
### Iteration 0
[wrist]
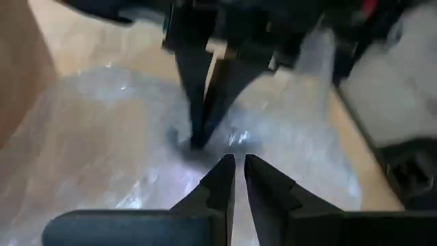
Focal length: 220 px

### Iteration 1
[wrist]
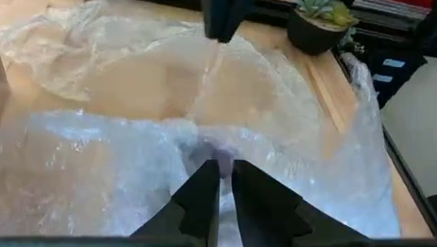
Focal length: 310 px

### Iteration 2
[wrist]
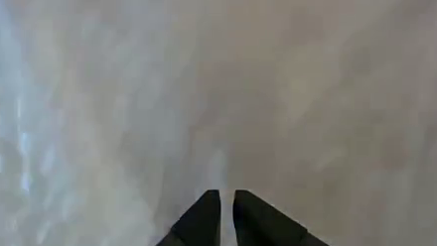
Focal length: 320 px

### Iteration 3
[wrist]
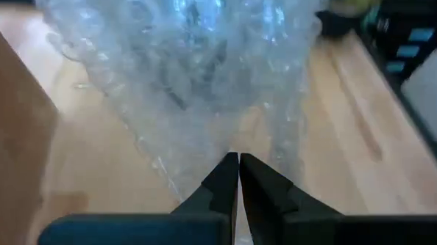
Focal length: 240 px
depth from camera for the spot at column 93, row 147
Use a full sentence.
The spot at column 93, row 147 appears at a camera distance of 24.7 cm.
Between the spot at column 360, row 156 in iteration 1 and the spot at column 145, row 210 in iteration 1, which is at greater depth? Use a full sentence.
Checking the spot at column 360, row 156 in iteration 1 against the spot at column 145, row 210 in iteration 1, the farther from the camera turns out to be the spot at column 360, row 156 in iteration 1.
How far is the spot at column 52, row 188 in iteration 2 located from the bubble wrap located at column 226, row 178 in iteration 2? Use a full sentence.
From the spot at column 52, row 188 in iteration 2 to the bubble wrap located at column 226, row 178 in iteration 2 it is 6.7 cm.
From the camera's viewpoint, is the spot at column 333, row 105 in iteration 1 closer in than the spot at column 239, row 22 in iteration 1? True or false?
False
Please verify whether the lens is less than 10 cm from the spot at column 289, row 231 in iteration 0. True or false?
True
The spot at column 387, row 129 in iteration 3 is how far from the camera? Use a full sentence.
The picture puts the spot at column 387, row 129 in iteration 3 at a depth of 28.8 cm.
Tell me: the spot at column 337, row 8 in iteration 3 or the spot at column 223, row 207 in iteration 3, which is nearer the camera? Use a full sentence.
Of the spot at column 337, row 8 in iteration 3 and the spot at column 223, row 207 in iteration 3, the one in front from the camera's view is the spot at column 223, row 207 in iteration 3.
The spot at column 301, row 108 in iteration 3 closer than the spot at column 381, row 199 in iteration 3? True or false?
False
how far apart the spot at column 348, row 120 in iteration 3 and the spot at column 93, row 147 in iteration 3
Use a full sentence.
The vector from the spot at column 348, row 120 in iteration 3 to the spot at column 93, row 147 in iteration 3 has a length of 29.6 cm.
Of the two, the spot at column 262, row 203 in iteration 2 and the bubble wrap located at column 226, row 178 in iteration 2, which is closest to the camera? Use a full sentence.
Comparing the spot at column 262, row 203 in iteration 2 with the bubble wrap located at column 226, row 178 in iteration 2, the nearer to the camera is the spot at column 262, row 203 in iteration 2.
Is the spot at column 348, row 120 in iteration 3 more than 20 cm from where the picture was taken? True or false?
True
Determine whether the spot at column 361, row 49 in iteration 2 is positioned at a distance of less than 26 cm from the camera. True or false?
True
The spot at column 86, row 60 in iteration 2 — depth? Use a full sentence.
The spot at column 86, row 60 in iteration 2 sits 12.1 cm from the camera.
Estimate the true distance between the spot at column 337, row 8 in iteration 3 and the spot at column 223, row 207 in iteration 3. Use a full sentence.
A string stretched from the spot at column 337, row 8 in iteration 3 to the spot at column 223, row 207 in iteration 3 would measure 42.4 cm.
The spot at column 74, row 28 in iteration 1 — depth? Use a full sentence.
The camera is separated from the spot at column 74, row 28 in iteration 1 by 39.4 cm.
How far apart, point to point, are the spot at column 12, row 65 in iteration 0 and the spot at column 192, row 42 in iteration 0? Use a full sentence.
The real-world distance between the spot at column 12, row 65 in iteration 0 and the spot at column 192, row 42 in iteration 0 is approximately 19.2 cm.
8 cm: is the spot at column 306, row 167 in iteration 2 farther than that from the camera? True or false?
True
